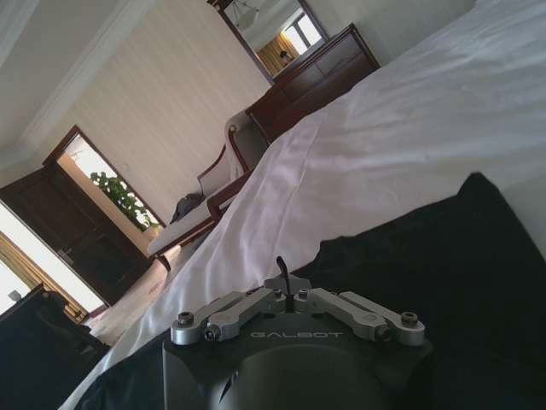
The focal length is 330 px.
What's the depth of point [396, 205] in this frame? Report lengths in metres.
About 0.37 m.
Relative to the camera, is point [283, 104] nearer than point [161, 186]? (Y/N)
Y.
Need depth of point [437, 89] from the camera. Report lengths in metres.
About 0.60 m.
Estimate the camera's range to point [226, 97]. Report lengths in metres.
About 3.56 m.
